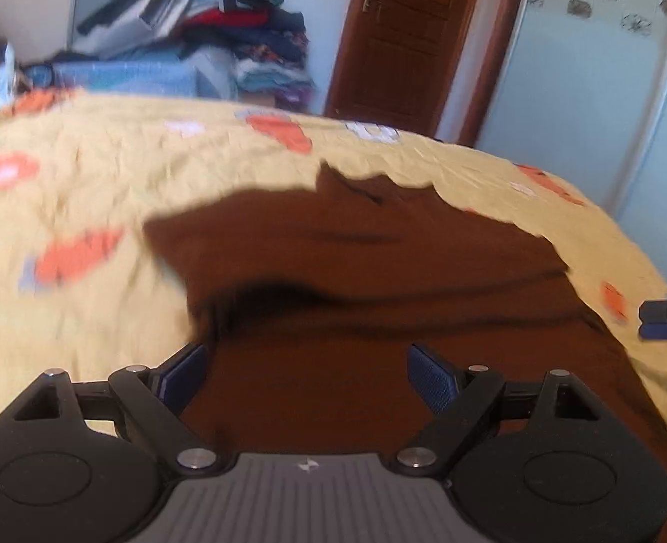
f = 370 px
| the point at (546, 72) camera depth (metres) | 1.086 |
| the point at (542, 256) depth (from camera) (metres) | 0.399 |
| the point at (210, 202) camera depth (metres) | 0.322 |
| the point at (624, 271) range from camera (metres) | 0.464 |
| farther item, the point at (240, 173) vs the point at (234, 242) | point at (240, 173) |
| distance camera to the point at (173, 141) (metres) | 0.412 |
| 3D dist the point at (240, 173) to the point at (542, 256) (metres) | 0.365 |
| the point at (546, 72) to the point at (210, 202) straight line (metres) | 1.377 |
